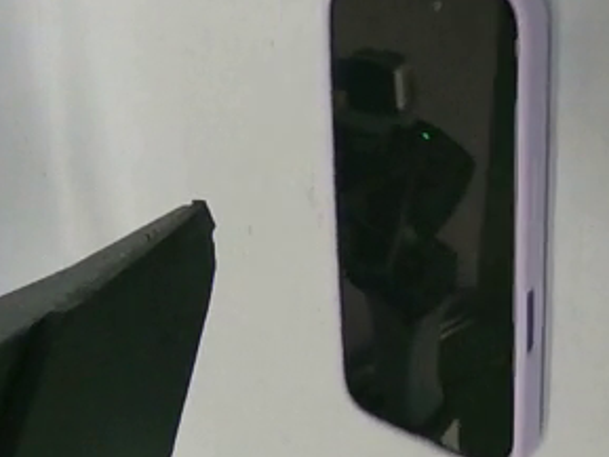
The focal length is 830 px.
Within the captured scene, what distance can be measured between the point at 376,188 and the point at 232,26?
9.0 cm

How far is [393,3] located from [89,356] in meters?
0.153

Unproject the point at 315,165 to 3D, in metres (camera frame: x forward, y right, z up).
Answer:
(0.286, 0.004, 0.022)

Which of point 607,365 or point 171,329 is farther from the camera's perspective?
point 607,365

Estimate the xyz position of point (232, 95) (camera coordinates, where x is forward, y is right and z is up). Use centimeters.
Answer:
(30.9, -2.6, 4.9)

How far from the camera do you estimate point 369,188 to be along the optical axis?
0.836 feet

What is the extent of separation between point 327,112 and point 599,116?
10.0 centimetres

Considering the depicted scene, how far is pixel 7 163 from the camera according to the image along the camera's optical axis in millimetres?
458

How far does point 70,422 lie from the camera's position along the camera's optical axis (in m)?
0.105

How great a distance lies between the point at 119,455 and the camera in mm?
119

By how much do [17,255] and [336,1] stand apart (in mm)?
294

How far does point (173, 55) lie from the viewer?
329 millimetres

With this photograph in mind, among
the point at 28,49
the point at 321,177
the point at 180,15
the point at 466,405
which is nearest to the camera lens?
the point at 466,405

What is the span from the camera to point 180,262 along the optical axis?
0.140m

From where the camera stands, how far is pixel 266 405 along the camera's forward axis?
1.137ft

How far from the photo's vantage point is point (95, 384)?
0.112 metres

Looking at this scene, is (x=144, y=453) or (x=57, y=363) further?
(x=144, y=453)

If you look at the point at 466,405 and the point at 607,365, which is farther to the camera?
the point at 466,405

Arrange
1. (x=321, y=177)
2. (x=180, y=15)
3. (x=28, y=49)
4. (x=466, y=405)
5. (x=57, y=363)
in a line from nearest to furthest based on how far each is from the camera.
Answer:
(x=57, y=363), (x=466, y=405), (x=321, y=177), (x=180, y=15), (x=28, y=49)

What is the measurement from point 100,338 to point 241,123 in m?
0.204

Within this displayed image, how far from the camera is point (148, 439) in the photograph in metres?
0.129

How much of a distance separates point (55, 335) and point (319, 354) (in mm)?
218

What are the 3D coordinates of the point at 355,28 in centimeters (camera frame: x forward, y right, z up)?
(24.3, 1.5, 6.0)
